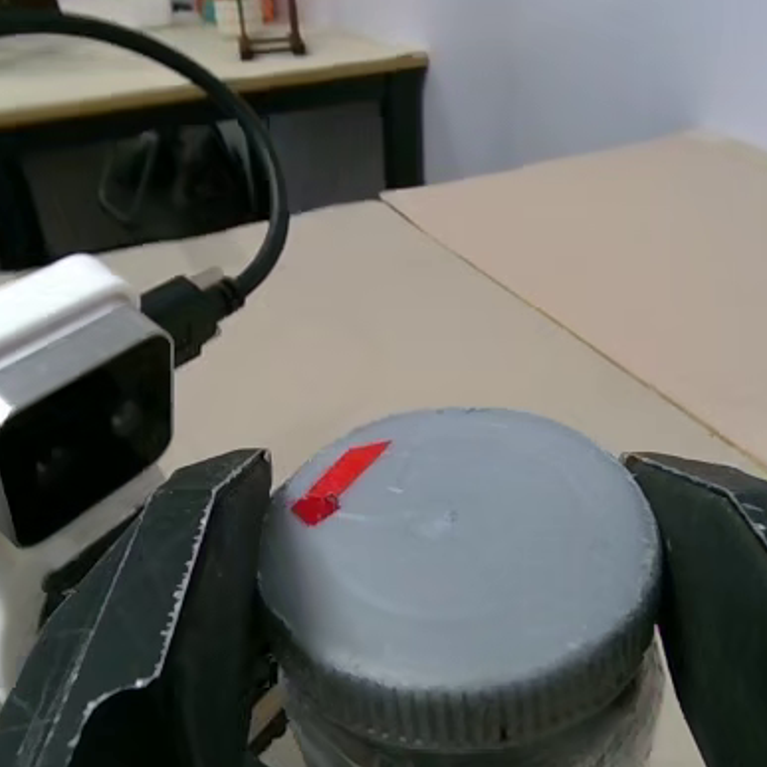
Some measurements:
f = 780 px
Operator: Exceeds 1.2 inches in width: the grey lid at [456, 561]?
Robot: yes
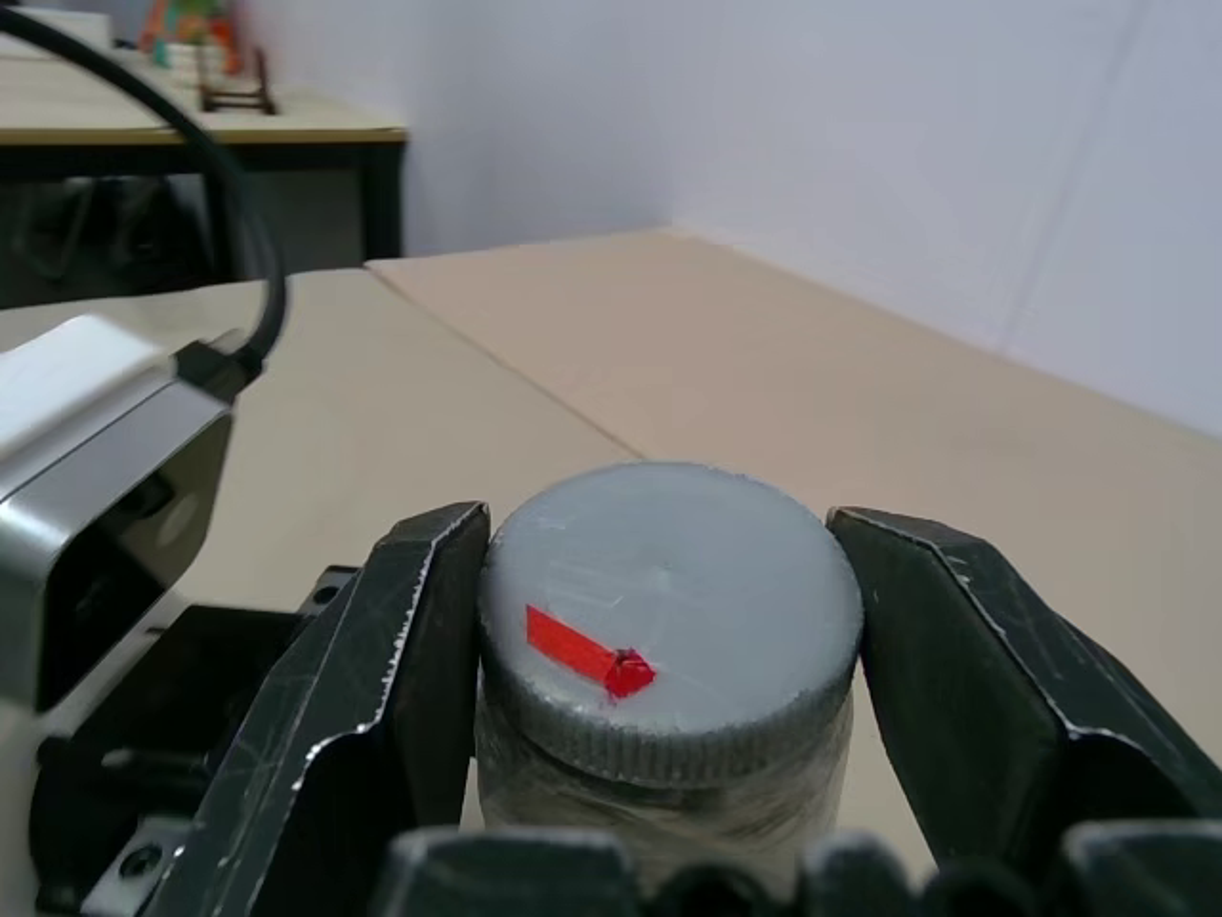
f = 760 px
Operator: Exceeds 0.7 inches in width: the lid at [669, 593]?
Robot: yes
